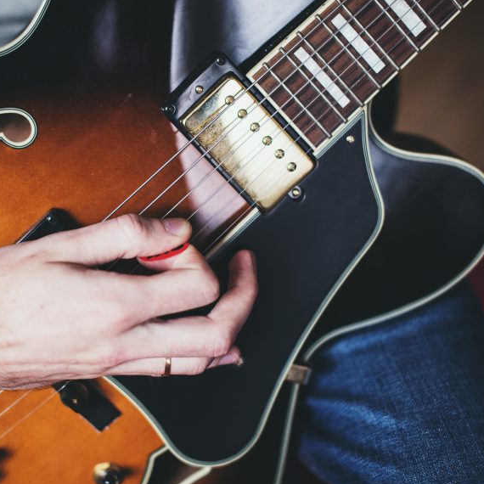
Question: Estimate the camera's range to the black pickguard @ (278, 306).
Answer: 14.6 inches.

